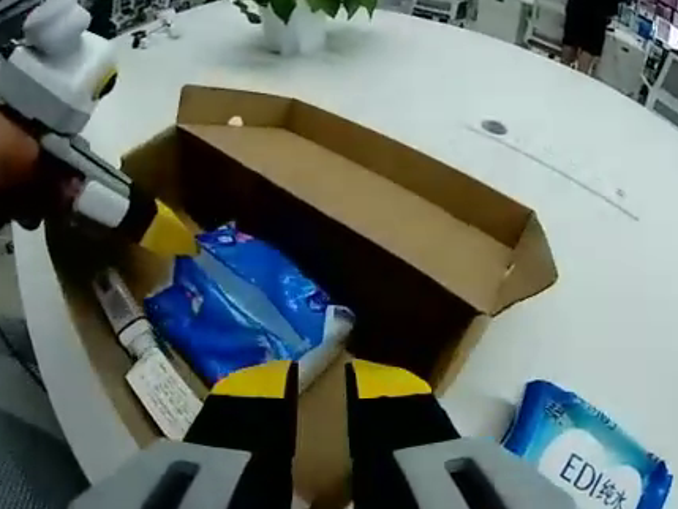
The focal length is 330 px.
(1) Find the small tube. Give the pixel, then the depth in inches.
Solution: (125, 313), 8.3in
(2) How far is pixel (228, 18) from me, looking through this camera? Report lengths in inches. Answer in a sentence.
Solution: Its depth is about 37.5in.
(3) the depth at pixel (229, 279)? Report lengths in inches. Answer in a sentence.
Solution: I'd say 8.1in.
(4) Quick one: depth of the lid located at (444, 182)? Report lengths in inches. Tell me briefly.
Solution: Roughly 11.6in from the viewpoint.
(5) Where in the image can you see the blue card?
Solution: This photo doesn't show any blue card.
